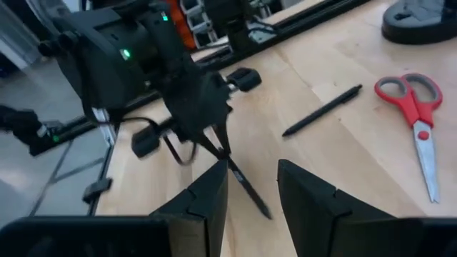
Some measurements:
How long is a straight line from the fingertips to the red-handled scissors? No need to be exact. 287 millimeters in a straight line.
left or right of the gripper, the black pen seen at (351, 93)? Right, no doubt.
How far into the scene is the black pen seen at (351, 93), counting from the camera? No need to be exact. 349 millimeters from the camera.
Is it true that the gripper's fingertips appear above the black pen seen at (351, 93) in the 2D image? No.
